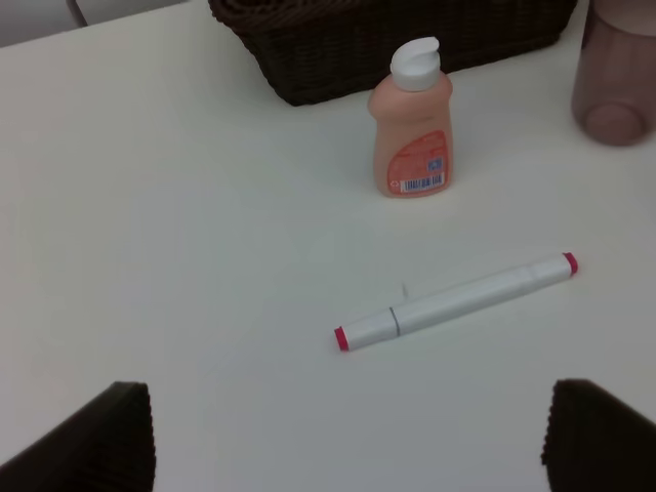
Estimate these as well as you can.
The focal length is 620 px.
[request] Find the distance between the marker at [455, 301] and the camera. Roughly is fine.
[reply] 38cm
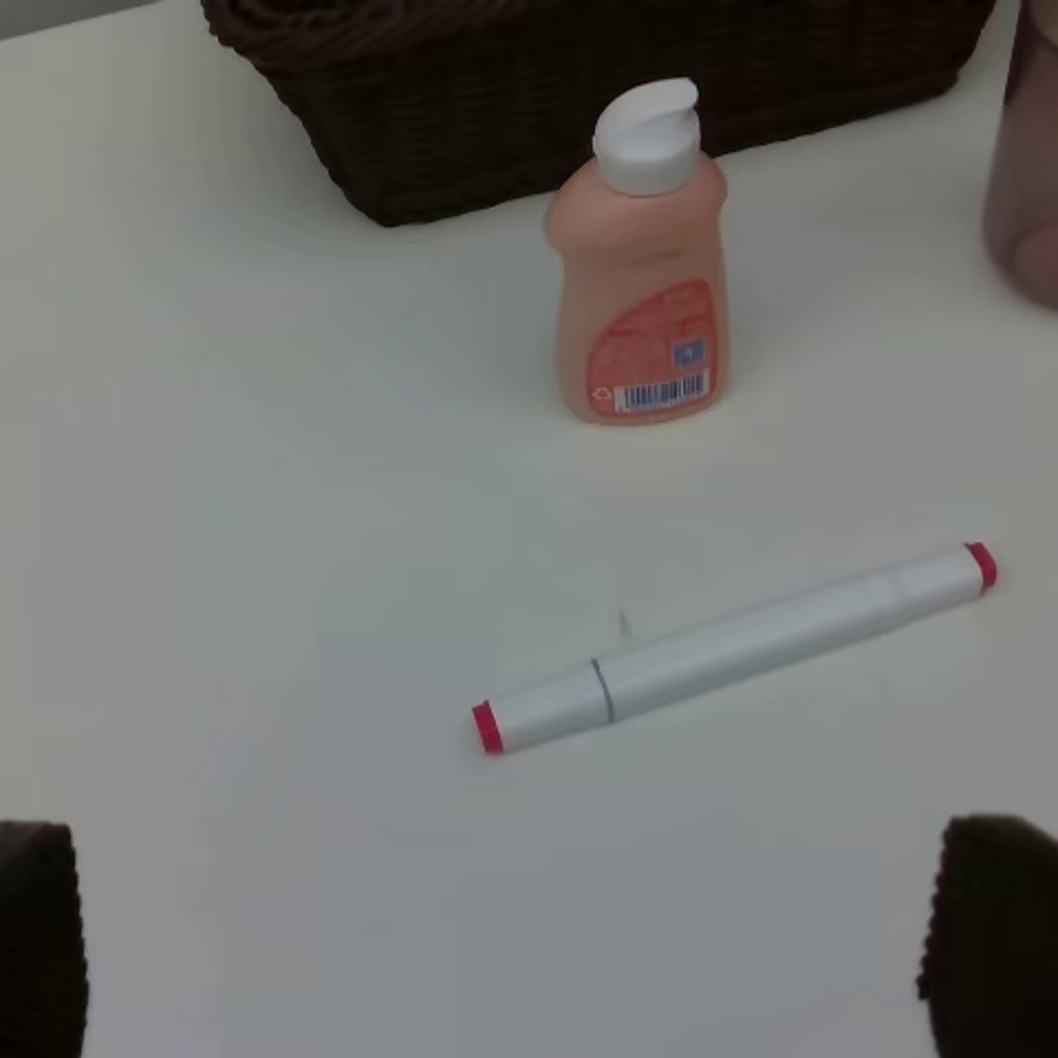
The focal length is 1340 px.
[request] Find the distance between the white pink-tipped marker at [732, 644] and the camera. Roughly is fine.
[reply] 38cm
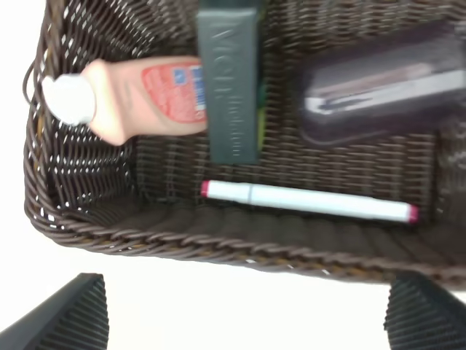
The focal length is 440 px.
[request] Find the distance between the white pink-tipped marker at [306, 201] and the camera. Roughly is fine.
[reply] 32cm
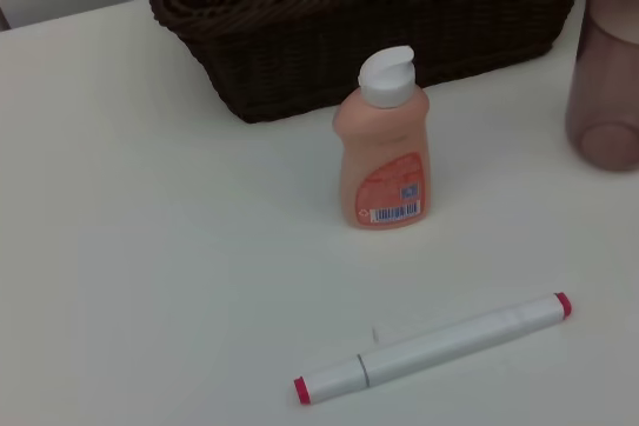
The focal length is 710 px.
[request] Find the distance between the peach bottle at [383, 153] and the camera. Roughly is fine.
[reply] 40cm
